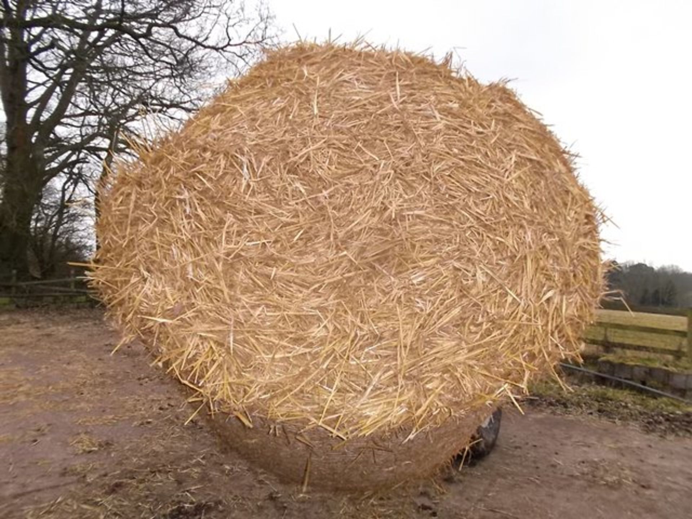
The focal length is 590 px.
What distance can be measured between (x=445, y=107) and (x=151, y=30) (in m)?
14.3

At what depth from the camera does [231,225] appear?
2.75 metres

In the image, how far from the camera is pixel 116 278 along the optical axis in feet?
10.2

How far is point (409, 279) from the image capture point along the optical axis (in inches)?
104

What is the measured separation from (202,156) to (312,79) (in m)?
0.72

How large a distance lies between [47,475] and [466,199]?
10.5ft

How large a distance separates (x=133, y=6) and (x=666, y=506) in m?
15.4

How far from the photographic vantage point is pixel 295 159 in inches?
111

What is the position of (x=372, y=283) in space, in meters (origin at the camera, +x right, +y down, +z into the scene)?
(0.12, 0.11, 2.61)

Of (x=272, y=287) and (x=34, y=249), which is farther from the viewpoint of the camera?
(x=34, y=249)

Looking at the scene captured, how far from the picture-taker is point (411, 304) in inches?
103

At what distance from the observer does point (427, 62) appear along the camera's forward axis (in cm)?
339

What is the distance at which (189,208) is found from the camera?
2.88 metres

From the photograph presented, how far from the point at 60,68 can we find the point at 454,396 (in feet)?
47.1

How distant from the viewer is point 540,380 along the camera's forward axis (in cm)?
346

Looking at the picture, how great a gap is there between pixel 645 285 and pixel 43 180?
14.8m

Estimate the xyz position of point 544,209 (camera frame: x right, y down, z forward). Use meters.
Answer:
(1.02, -0.26, 3.03)

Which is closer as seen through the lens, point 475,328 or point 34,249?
point 475,328

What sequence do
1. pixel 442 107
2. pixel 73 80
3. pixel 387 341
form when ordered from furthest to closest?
pixel 73 80 → pixel 442 107 → pixel 387 341

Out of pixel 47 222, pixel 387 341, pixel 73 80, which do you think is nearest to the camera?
pixel 387 341

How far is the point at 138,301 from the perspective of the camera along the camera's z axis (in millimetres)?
2883

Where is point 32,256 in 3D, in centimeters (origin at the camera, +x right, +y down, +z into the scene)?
(-972, -8, 1825)
